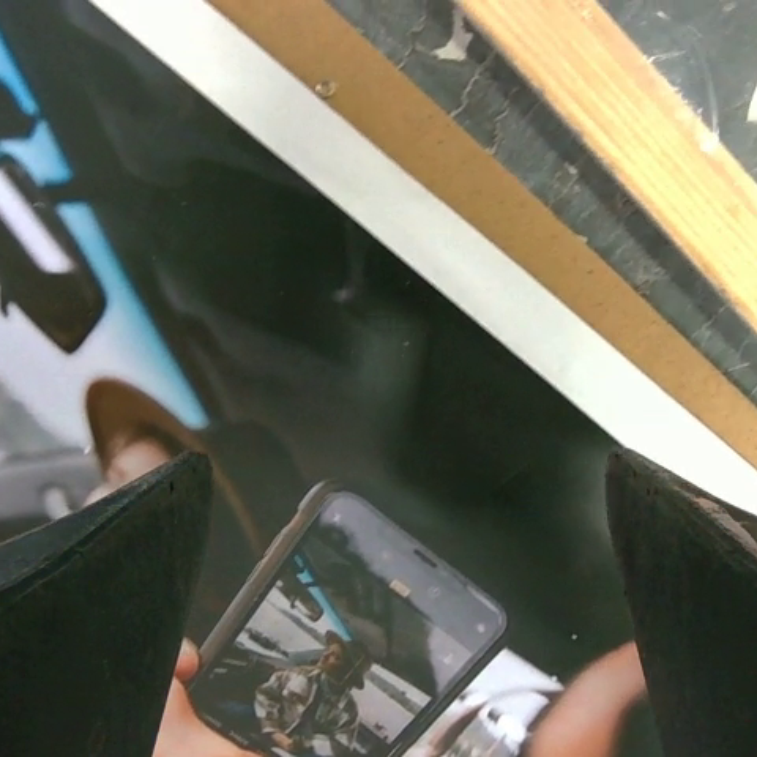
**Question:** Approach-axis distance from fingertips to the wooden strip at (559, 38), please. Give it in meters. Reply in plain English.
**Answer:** In the gripper's forward direction, the gap from the tips to the wooden strip at (559, 38) measures 0.050 m.

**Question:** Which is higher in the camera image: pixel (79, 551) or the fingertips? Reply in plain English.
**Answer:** The fingertips are higher in the camera image.

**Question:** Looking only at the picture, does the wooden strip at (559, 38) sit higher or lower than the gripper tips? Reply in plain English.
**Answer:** In the picture, the wooden strip at (559, 38) appears higher than the gripper tips.

